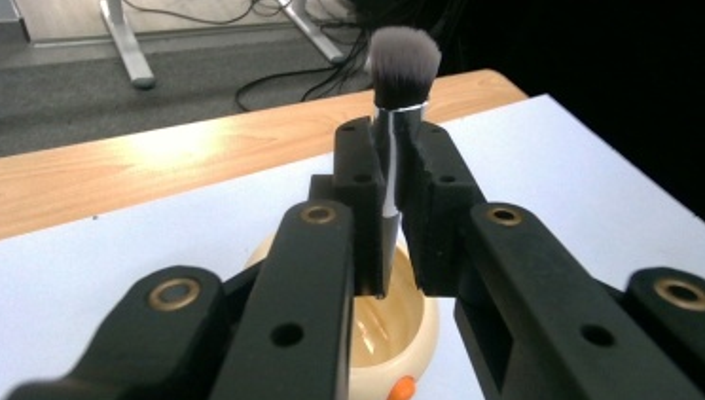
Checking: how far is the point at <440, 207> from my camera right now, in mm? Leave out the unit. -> 85
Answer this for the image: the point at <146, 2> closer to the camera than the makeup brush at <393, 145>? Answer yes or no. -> no
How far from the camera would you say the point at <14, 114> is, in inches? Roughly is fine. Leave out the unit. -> 44
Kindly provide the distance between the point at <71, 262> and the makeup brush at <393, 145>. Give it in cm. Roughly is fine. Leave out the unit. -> 26
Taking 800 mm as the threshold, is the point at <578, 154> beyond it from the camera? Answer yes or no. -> no
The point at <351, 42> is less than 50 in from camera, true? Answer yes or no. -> no
